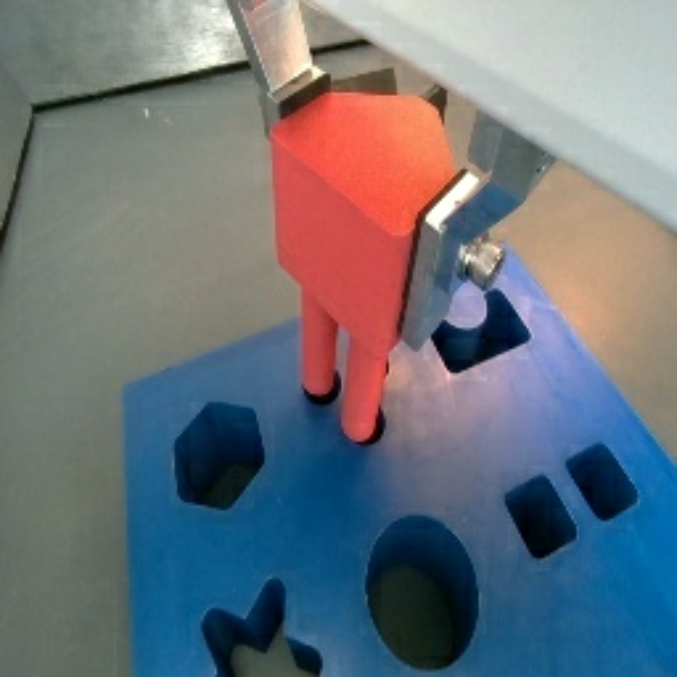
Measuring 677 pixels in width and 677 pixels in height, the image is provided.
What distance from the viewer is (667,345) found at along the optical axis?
276 mm

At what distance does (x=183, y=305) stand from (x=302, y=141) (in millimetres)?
207

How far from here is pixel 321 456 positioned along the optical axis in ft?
0.616

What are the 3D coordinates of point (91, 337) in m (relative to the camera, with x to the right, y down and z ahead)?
(-0.170, -0.002, 0.293)

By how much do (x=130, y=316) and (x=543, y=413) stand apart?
0.892 ft

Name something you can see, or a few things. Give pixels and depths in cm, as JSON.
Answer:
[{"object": "blue block", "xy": [318, 543], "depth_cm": 16.9}]

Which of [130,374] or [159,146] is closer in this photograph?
[130,374]

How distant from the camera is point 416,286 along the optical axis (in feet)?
0.389

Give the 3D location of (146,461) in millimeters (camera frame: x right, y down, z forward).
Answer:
(-84, 41, 188)

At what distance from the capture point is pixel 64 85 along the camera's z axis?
466 millimetres

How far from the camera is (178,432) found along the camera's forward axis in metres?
0.196

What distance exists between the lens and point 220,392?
20.6 cm

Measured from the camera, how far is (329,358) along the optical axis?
0.602ft

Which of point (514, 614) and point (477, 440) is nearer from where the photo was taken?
point (514, 614)

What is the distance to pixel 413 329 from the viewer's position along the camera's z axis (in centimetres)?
12.8

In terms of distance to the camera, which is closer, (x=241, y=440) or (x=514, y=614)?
(x=514, y=614)

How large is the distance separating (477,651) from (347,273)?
0.113 meters

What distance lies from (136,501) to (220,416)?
4.8 centimetres
